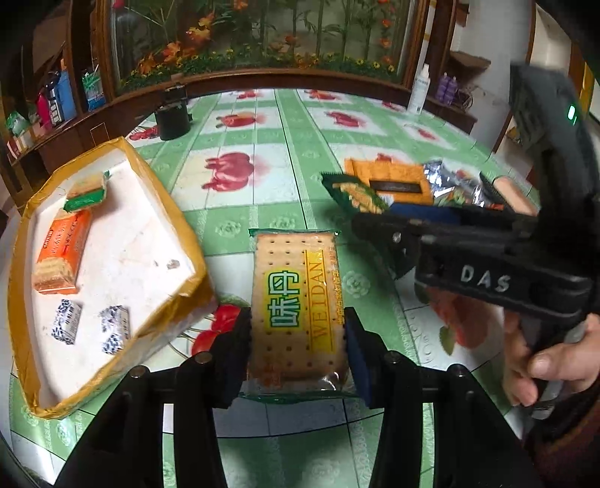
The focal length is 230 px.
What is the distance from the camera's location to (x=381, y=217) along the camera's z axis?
131 millimetres

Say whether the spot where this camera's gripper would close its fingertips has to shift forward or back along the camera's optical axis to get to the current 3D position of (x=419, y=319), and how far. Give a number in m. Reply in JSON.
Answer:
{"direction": "forward", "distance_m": 0.025}

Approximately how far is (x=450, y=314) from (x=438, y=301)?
0.016m

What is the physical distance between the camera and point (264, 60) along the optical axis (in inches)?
36.27

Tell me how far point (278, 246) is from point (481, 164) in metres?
0.519

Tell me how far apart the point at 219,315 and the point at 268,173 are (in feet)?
0.568

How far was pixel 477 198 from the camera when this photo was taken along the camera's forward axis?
0.237 meters

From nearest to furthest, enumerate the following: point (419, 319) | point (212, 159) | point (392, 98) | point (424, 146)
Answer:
point (419, 319), point (212, 159), point (424, 146), point (392, 98)

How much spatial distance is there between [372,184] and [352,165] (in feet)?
0.110

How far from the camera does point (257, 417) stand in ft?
0.357

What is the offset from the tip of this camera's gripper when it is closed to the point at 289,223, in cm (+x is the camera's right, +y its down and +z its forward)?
(-0.7, -6.1, 7.6)

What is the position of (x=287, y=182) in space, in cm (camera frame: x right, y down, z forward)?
(-1.2, -7.7, 24.6)

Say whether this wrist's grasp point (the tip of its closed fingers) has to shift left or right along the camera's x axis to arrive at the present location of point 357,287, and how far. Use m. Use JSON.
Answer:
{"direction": "right", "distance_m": 0.045}

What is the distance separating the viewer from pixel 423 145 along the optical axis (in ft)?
1.241

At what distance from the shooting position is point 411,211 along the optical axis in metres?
0.160

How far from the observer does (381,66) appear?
1.003m

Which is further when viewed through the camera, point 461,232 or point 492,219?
point 492,219

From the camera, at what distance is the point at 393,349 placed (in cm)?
14.1

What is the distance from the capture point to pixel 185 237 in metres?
0.128

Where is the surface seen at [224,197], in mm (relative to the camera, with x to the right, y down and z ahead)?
(-76, -56, 223)

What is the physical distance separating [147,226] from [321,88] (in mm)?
1281

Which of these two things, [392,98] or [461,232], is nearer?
[461,232]

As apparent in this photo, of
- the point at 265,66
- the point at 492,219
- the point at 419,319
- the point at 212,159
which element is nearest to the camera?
the point at 492,219

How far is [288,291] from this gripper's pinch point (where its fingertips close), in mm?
20

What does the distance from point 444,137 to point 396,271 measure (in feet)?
1.781

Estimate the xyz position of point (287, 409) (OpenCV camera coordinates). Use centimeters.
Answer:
(-0.7, 9.3, 11.4)

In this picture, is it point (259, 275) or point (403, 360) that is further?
point (259, 275)
